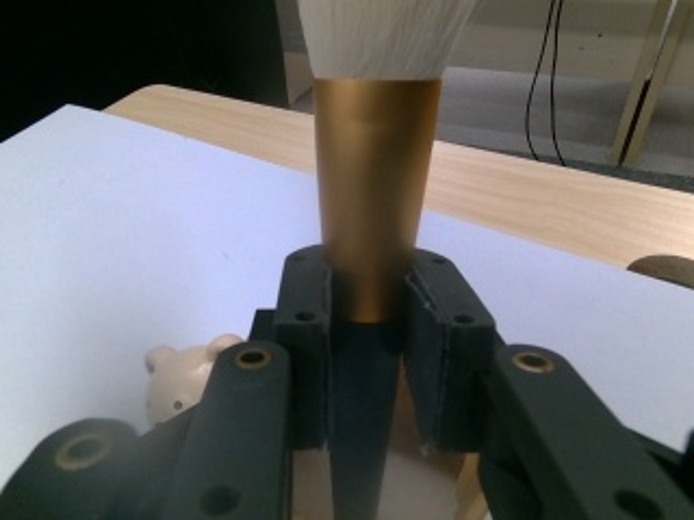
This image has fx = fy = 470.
- Figure out whether the spot at (213, 369) or the spot at (144, 72) is nearer the camera. Format: JSON
- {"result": "spot at (213, 369)"}
- Figure out whether the gold ferrule at (378, 206) or the spot at (679, 302) is nearer the camera. Format: JSON
- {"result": "gold ferrule at (378, 206)"}
- Figure out whether the spot at (679, 76) or the spot at (428, 464) is nearer the camera. Format: JSON
- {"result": "spot at (428, 464)"}
- Is the spot at (337, 191) nearer than 4 centimetres to the camera or not? Format: JSON
- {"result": false}
